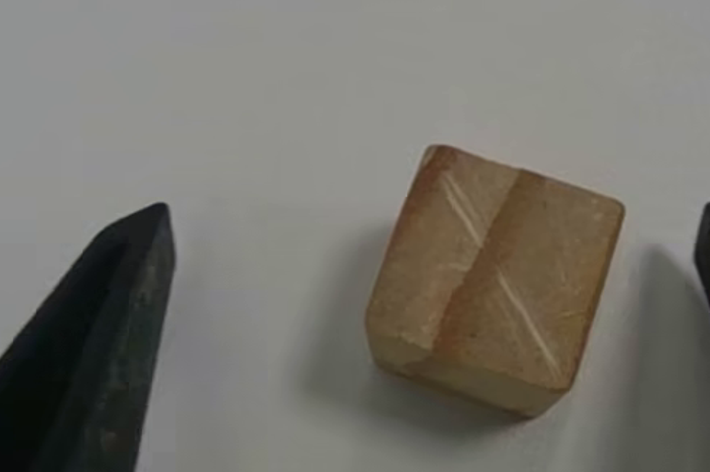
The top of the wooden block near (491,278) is 2.7 centimeters above the table.
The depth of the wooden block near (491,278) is 11.3 centimeters.
